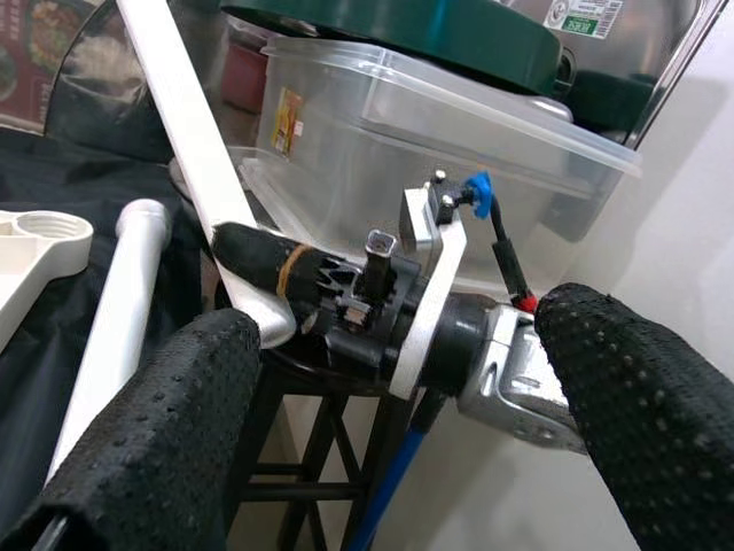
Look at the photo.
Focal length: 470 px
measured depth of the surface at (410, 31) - 34.2 centimetres
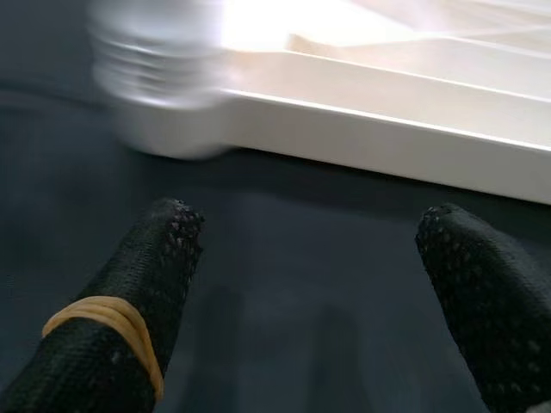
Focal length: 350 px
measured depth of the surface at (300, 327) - 14.7 centimetres
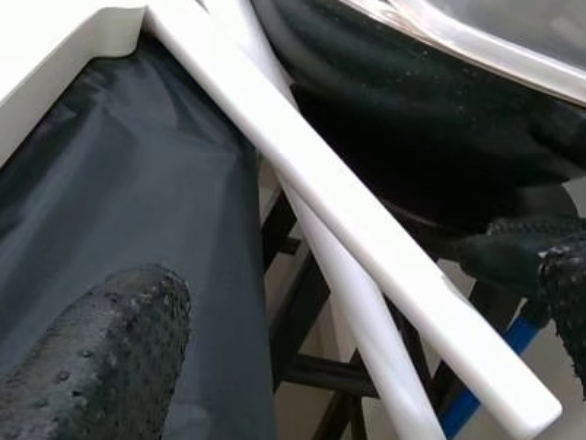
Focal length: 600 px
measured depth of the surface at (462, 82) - 33.4 centimetres
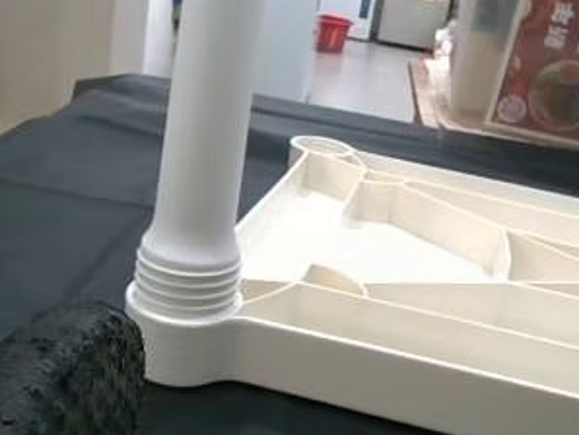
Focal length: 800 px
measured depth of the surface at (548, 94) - 100.1 centimetres
